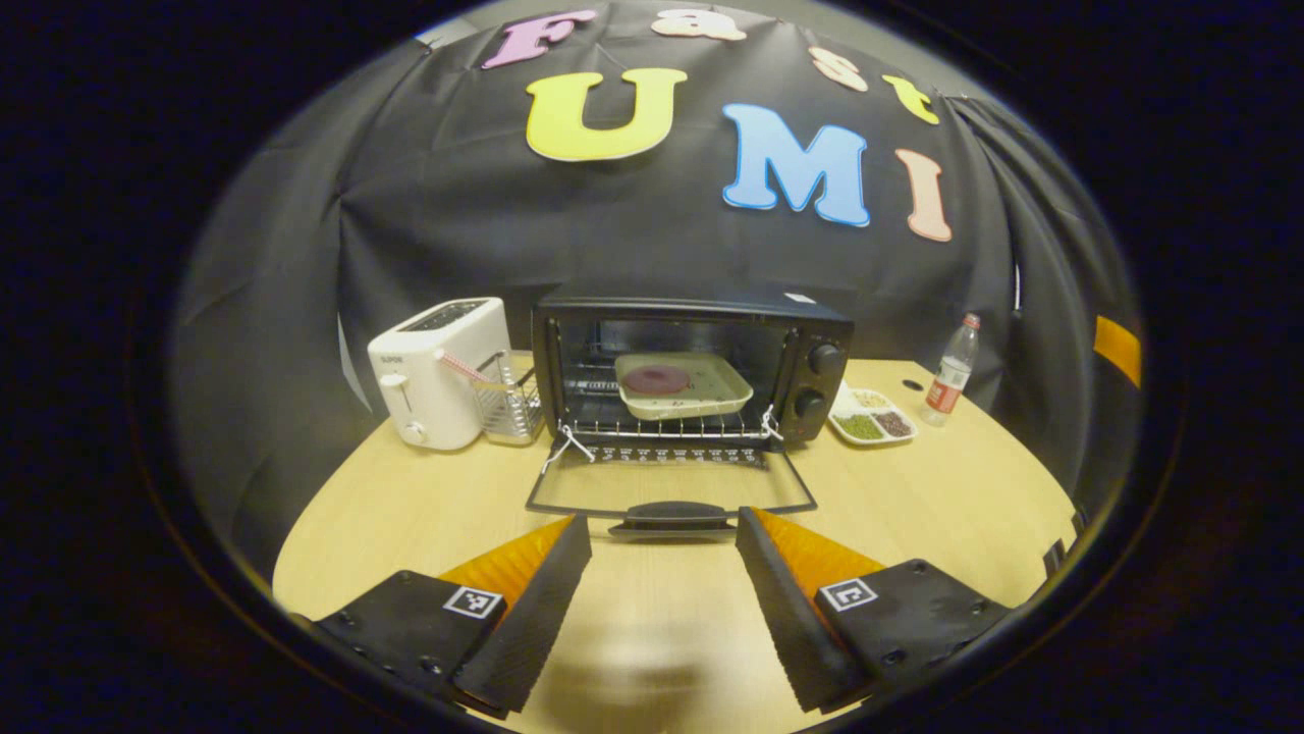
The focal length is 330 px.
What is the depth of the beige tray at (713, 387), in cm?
41.0
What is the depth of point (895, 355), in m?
0.703
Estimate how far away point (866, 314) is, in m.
0.649
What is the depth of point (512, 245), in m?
0.560
